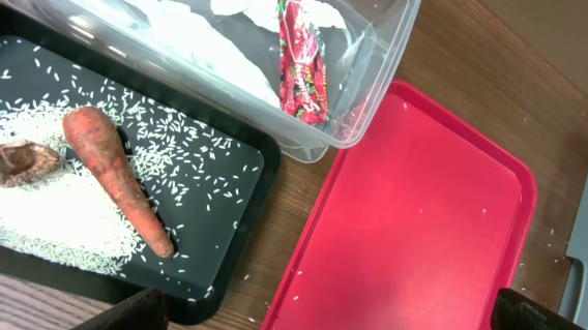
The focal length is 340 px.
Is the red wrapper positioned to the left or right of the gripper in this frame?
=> Left.
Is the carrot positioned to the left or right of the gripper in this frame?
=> Left.
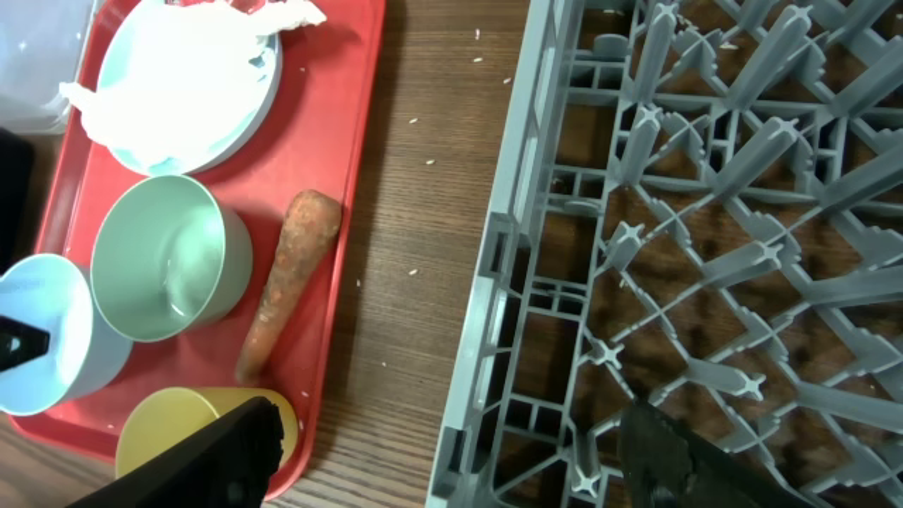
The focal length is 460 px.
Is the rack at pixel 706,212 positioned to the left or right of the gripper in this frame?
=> Right.
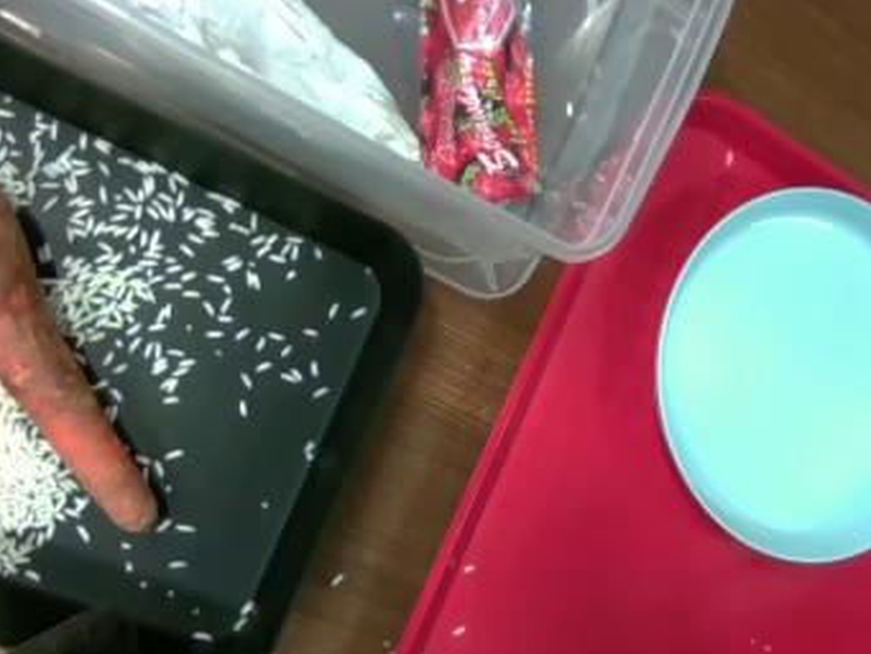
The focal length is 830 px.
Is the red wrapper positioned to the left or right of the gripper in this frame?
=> Left.
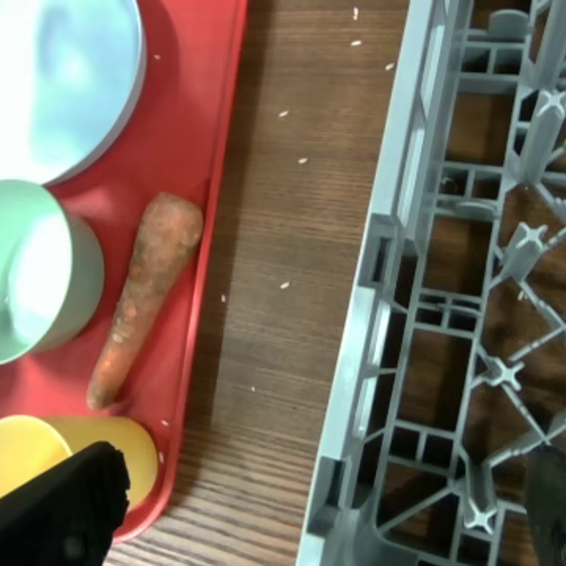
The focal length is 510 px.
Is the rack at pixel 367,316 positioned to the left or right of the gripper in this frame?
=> Right.
